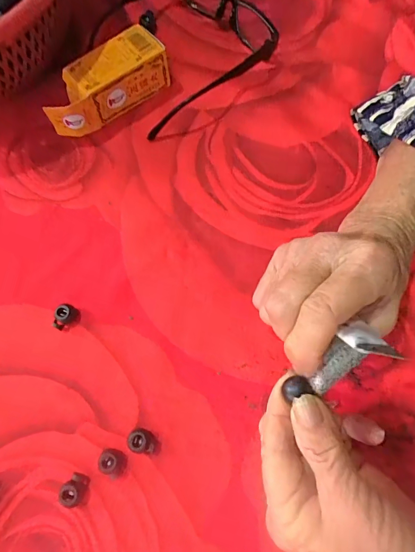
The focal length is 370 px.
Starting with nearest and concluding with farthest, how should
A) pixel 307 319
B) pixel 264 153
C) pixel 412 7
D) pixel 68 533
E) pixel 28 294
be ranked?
pixel 307 319 → pixel 68 533 → pixel 28 294 → pixel 264 153 → pixel 412 7

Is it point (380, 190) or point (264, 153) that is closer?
point (380, 190)

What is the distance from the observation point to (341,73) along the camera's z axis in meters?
0.336

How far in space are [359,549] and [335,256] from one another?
0.450 ft

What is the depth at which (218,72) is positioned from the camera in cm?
35.5

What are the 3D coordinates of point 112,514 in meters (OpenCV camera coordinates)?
(-0.063, 0.158, 0.244)

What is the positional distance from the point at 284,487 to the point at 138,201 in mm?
231

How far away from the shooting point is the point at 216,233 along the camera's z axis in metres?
0.299

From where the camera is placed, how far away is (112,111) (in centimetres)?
32.8

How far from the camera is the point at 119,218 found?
0.305m

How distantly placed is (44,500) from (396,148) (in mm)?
349

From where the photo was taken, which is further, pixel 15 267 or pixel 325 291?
pixel 15 267

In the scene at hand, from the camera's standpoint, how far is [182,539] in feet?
0.779

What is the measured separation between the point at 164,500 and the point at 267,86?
0.345 m

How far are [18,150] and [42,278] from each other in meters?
0.131

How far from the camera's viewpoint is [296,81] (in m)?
0.339

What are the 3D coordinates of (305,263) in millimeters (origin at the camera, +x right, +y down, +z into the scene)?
(51, -7, 192)

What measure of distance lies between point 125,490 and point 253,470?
0.087m

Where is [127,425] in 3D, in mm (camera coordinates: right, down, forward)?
(-56, 105, 260)

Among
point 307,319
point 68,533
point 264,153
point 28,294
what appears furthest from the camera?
point 264,153

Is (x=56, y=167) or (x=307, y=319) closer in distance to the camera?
(x=307, y=319)

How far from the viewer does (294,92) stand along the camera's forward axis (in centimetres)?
33.6

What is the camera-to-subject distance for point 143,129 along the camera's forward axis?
0.335 meters
